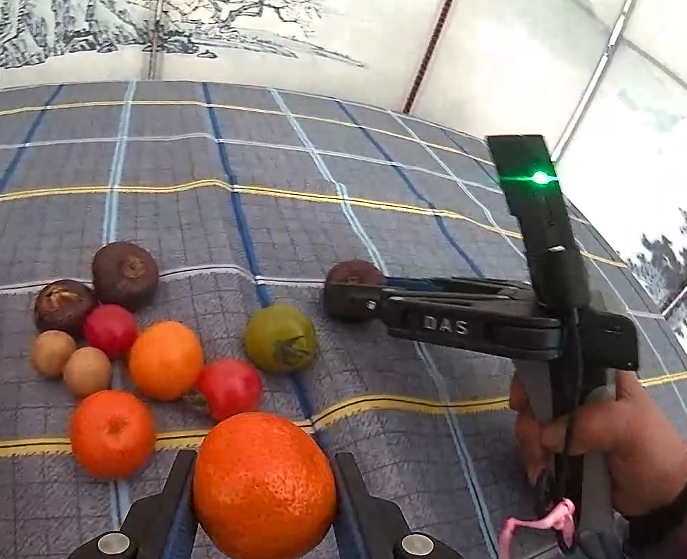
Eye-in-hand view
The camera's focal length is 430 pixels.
Prompt: How far from the camera would you say the point at (367, 516) is? In meters, please.
Response: 0.083

Prompt: Tell me the distance from the viewpoint to the desk at (331, 175). In meters, please.
Response: 0.429

Prompt: What's the camera-distance offset of the point at (274, 331) beyond the point at (191, 444)? In meters, please.
Response: 0.032

